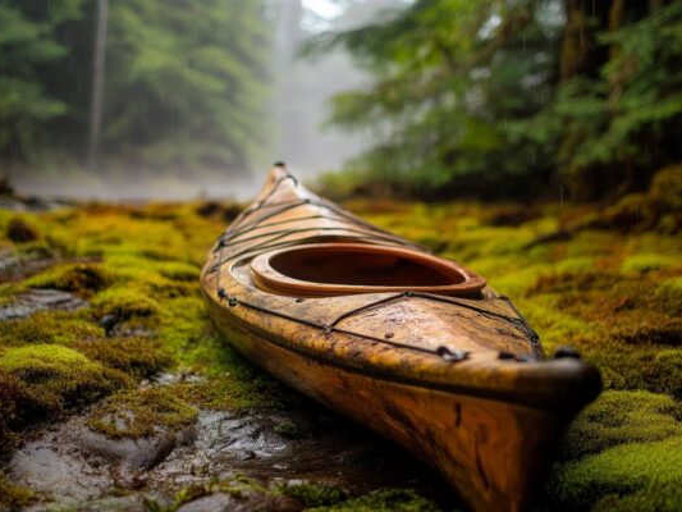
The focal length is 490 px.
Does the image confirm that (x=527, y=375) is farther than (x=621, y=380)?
No

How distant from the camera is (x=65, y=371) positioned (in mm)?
2381

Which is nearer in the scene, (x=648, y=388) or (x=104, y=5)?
(x=648, y=388)

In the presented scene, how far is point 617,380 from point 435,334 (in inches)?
50.8

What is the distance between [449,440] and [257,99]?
2353cm

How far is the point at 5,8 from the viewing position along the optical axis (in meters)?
13.0

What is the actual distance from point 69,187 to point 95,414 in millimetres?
16855

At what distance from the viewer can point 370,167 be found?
9.24 metres

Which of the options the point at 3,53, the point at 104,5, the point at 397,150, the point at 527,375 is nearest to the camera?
the point at 527,375

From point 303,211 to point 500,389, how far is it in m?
2.94

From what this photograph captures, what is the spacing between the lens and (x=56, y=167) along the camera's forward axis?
16.6 meters

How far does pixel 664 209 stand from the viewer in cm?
534

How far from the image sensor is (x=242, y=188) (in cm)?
2396

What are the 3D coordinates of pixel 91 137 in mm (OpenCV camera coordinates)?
(-9350, -4440, 18437)

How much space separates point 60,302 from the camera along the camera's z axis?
3.65 metres

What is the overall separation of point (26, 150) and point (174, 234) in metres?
11.0

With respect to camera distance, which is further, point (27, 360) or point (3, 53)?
point (3, 53)

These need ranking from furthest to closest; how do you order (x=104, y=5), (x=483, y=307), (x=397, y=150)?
(x=104, y=5)
(x=397, y=150)
(x=483, y=307)

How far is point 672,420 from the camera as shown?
2011mm

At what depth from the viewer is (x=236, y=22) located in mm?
22103

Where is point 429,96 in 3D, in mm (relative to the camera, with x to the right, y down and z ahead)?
(1440, -2594, 7921)

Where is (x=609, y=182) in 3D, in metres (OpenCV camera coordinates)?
(3.83, -1.05, 6.89)

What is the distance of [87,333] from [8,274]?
1980mm
